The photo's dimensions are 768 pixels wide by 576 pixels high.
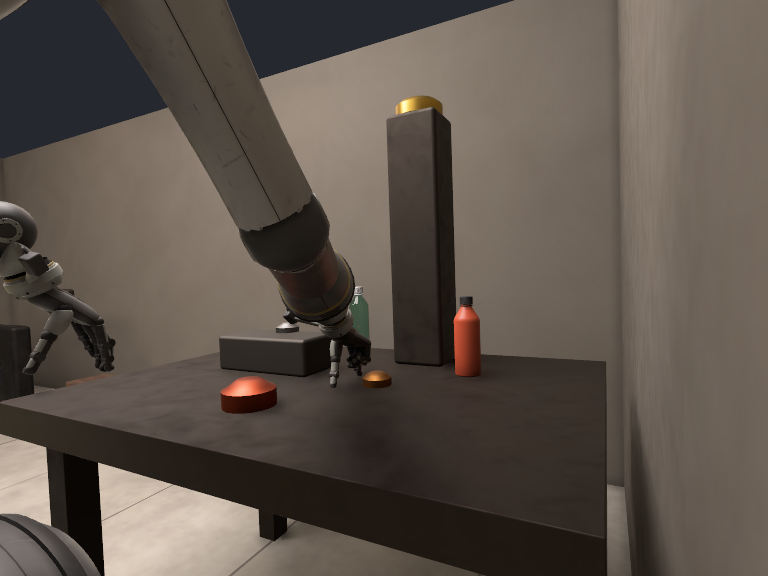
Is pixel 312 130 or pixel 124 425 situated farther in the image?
pixel 312 130

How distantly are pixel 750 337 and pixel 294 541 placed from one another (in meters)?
1.410

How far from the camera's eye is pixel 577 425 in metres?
0.582

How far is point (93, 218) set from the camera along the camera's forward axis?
2.921 meters

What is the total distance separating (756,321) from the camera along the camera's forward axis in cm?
15.4

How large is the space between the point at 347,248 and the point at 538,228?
84.7 cm

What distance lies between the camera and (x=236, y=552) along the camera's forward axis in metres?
1.249

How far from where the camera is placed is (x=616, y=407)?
60.50 inches

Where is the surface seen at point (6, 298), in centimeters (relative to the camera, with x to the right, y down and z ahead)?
(-300.9, 8.4, 344.5)

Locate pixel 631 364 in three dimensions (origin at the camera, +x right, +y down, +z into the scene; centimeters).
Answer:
(55.0, 17.0, 96.0)

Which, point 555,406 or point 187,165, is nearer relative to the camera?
point 555,406

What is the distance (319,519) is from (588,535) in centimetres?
26.9

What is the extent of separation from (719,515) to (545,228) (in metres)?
1.510

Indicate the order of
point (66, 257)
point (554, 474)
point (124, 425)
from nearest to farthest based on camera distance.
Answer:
point (554, 474), point (124, 425), point (66, 257)

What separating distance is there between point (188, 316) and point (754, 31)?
2718 millimetres

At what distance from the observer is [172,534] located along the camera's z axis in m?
1.348

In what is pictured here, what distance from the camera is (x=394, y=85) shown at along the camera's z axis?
186.7 centimetres

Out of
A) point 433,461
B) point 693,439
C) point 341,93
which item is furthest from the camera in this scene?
point 341,93

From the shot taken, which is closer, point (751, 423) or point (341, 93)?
point (751, 423)

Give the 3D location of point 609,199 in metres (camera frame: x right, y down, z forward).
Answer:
(0.791, -0.310, 1.515)

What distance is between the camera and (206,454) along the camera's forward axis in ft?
1.789

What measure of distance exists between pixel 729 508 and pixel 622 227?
1329mm

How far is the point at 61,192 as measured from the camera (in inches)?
121.34
